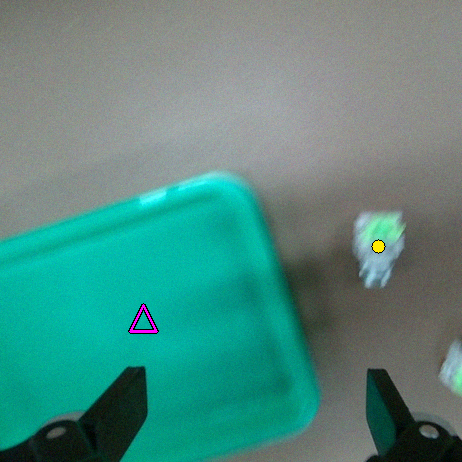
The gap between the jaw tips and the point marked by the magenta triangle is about 10 in.
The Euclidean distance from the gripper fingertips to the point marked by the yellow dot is 8 in.
